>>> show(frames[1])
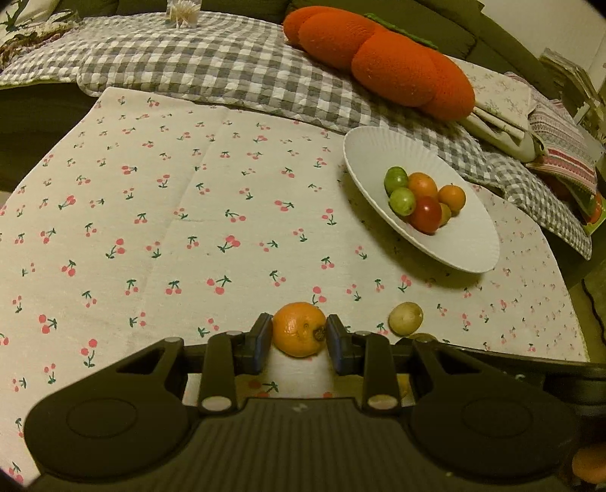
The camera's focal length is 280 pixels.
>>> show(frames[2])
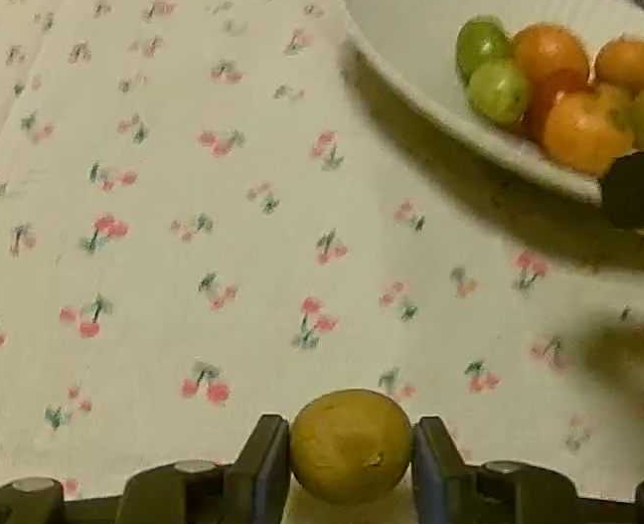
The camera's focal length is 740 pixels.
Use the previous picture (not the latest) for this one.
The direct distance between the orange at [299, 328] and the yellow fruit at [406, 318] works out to 0.09 metres.
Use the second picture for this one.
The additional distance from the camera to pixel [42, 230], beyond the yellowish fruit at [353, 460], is 0.10 metres.
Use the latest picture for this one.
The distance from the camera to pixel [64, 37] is 0.32 metres.
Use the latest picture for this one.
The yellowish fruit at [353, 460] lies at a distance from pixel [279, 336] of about 0.09 metres.
